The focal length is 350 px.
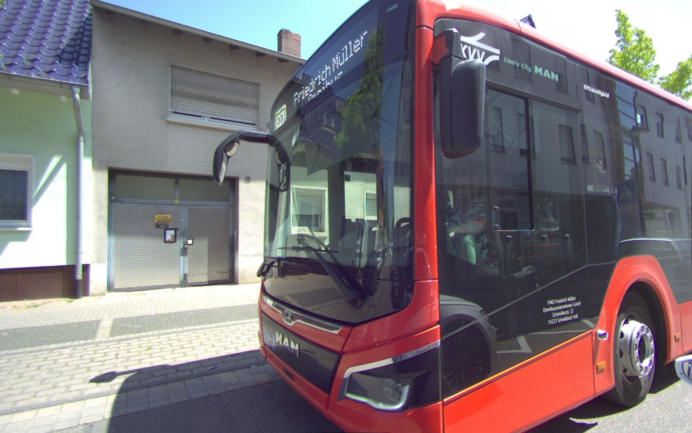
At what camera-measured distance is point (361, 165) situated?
307cm

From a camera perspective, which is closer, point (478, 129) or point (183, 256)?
point (478, 129)

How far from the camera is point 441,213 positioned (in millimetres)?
2045

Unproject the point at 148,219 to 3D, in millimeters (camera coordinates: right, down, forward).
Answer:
(-4842, 0, 8584)

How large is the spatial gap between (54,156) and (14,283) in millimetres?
2525

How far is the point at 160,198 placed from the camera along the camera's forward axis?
8720 mm

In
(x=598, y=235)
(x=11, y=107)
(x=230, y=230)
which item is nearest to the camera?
(x=598, y=235)

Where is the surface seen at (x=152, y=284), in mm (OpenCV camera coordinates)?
(-4757, 1523, 8616)

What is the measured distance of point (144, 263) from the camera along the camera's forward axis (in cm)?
852

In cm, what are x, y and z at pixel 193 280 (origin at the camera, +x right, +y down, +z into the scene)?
(-398, 150, 911)

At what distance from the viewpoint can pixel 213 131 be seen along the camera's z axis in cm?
912

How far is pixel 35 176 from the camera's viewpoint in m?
7.16

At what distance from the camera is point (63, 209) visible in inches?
293

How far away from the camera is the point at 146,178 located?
858 cm

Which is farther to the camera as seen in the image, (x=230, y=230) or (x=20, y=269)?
(x=230, y=230)

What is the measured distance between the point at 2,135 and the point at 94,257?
2780 millimetres

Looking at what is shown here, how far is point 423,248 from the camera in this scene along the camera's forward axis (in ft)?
7.25

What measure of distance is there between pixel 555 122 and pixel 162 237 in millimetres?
8689

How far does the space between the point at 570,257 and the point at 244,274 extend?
812 centimetres

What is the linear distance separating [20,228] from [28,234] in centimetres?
17

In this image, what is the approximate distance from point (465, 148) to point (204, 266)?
8.56m

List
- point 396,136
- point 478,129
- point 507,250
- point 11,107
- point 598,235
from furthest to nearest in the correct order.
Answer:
point 11,107 > point 598,235 > point 507,250 > point 396,136 > point 478,129

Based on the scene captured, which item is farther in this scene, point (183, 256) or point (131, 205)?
point (183, 256)
